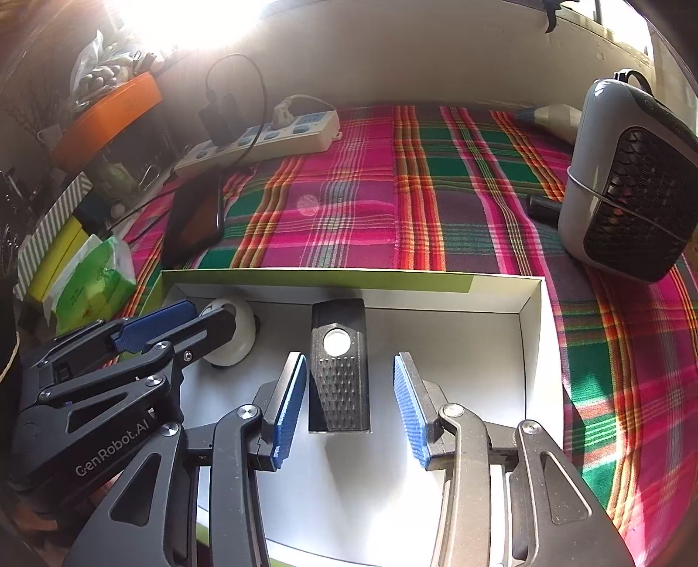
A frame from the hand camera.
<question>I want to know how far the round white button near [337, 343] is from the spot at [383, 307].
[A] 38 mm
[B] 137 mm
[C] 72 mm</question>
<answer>[A]</answer>
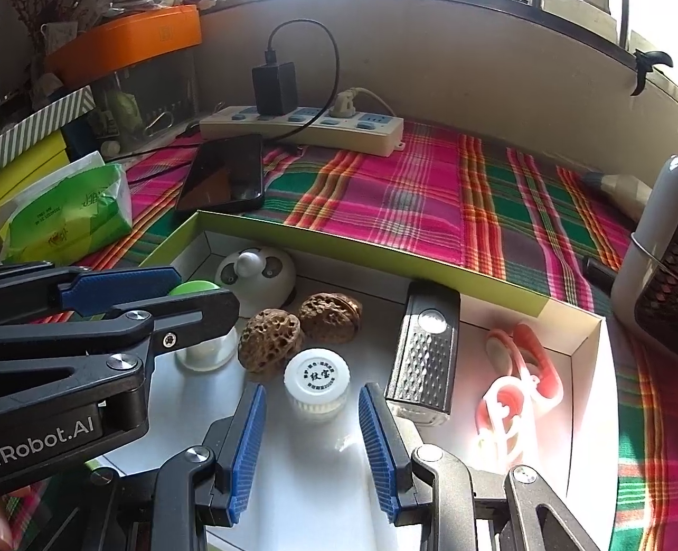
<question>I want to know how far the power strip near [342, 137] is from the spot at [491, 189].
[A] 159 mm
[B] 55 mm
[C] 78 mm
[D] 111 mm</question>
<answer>[A]</answer>
